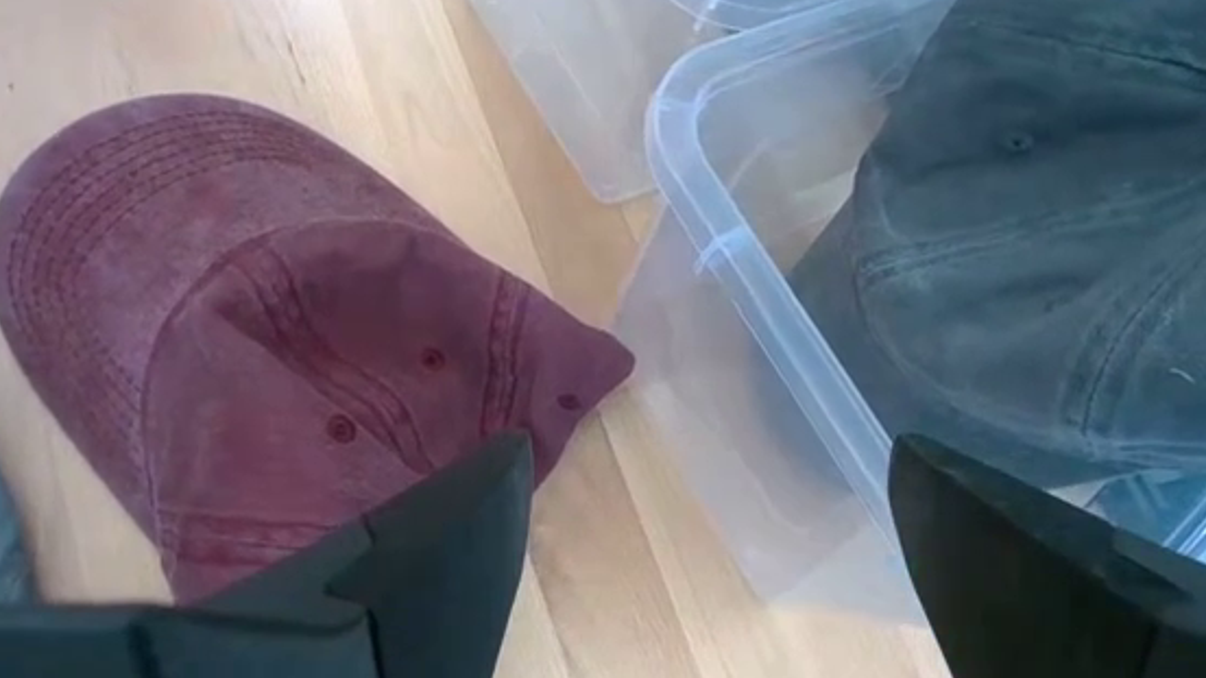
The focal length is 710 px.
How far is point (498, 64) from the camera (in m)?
0.355
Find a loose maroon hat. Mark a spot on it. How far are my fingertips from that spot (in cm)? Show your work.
Where the fingertips would meet: pixel (724, 479), depth ≈ 10.9 cm
Loose maroon hat: pixel (282, 336), depth ≈ 22.1 cm
Ahead = object depth - fingertip depth = 22.1 - 10.9 = 11.2 cm
Right of the fingertips ≈ -12.7 cm
Down from the fingertips ≈ -2.5 cm
Total distance = √(ahead² + right² + down²) = √(11.2² + (-12.7)² + (-2.5)²) = 17.1 cm
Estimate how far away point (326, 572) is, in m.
0.063
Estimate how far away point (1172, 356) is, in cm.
16.2
